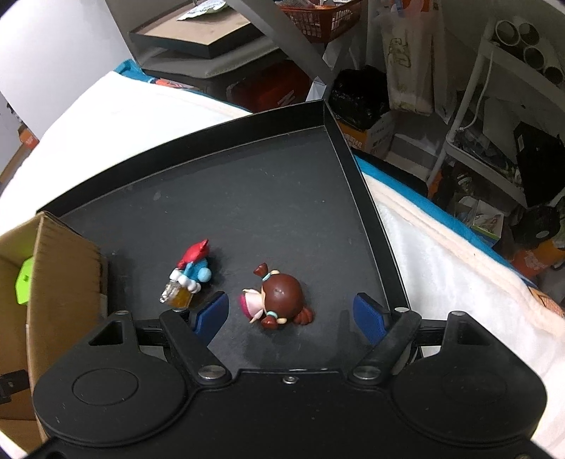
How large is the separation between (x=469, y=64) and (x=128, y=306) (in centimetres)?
60.3

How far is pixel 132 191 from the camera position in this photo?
0.247m

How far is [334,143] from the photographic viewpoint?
22.8cm

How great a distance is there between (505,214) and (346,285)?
56.1cm

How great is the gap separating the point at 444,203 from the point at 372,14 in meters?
0.501

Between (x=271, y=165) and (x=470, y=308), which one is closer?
(x=470, y=308)

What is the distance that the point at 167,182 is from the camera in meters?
0.243

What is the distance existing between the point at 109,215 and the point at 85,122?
31.4 cm

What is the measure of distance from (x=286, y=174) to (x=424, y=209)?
0.122 meters

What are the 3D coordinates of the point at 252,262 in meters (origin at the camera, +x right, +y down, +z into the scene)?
(-0.029, 0.023, 0.198)

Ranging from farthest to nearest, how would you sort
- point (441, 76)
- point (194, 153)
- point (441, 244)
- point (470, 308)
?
point (441, 76) > point (194, 153) > point (441, 244) > point (470, 308)

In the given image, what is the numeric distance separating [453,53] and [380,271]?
0.423 m

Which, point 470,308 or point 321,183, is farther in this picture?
point 321,183

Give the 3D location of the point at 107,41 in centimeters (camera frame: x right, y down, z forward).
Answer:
(-102.1, -105.9, 88.9)

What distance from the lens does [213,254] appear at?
0.205 metres

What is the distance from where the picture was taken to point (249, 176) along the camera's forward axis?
0.759 feet

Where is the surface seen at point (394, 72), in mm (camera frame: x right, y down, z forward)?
(197, -303, 407)

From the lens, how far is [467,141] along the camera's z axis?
16.79 inches

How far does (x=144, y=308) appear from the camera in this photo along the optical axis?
0.632 ft

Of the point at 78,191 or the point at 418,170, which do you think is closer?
the point at 78,191

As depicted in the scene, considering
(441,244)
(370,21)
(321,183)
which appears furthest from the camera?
(370,21)

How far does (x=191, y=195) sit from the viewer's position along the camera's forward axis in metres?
0.232

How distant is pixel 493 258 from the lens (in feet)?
0.533
